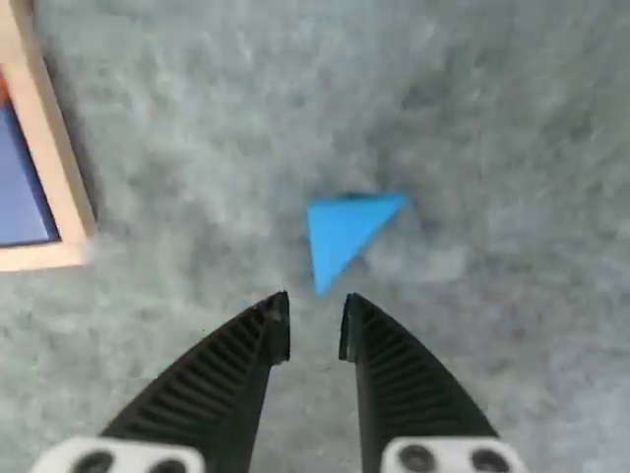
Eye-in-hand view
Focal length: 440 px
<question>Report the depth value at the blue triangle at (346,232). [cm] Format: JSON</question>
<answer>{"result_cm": 16}</answer>
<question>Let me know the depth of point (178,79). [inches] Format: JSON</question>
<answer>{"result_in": 6}</answer>
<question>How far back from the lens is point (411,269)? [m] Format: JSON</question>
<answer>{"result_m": 0.17}</answer>
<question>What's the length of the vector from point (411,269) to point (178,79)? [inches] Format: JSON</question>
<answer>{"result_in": 4}</answer>
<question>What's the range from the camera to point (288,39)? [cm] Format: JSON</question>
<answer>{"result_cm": 15}</answer>
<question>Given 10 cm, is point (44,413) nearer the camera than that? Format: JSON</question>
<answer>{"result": false}</answer>
